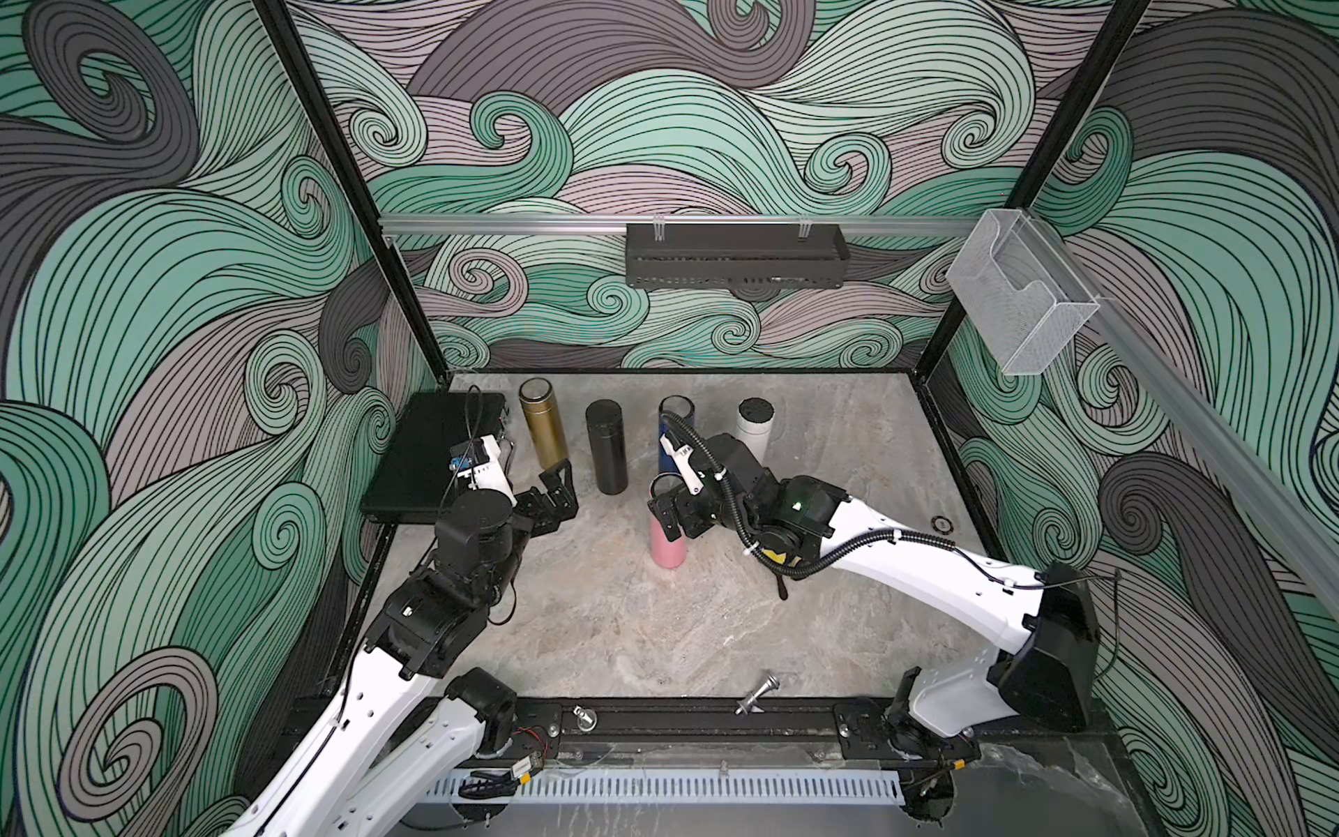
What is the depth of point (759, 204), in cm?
96.1
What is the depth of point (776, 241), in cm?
98.1
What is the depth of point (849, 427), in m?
1.132
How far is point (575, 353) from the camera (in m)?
1.236
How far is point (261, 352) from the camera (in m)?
0.720
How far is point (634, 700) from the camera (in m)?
0.786
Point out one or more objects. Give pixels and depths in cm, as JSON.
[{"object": "gold thermos", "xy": [538, 400], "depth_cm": 89.4}, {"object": "black base rail", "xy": [727, 727], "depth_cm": 76.1}, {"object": "silver bolt", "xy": [751, 706], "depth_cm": 77.3}]
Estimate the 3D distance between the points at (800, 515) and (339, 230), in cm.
90.5
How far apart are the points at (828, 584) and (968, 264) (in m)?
0.677
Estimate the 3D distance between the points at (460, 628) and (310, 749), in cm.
14.0
